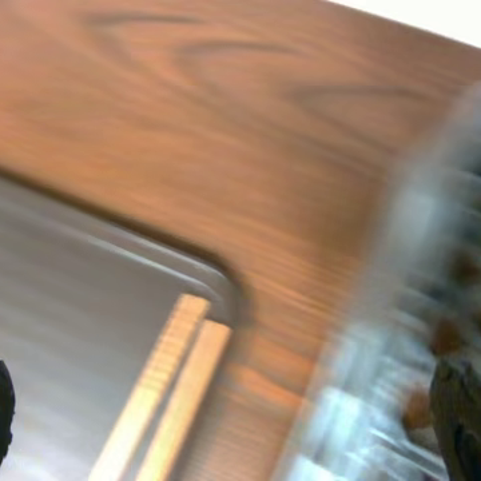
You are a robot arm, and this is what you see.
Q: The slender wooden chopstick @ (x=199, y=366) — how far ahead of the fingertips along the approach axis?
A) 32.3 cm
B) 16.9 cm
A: B)
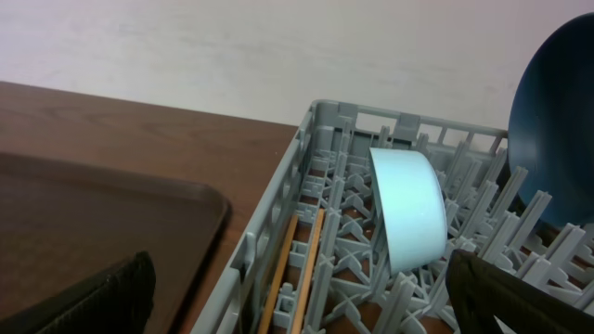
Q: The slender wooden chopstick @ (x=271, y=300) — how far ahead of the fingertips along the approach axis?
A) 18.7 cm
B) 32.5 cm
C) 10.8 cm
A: C)
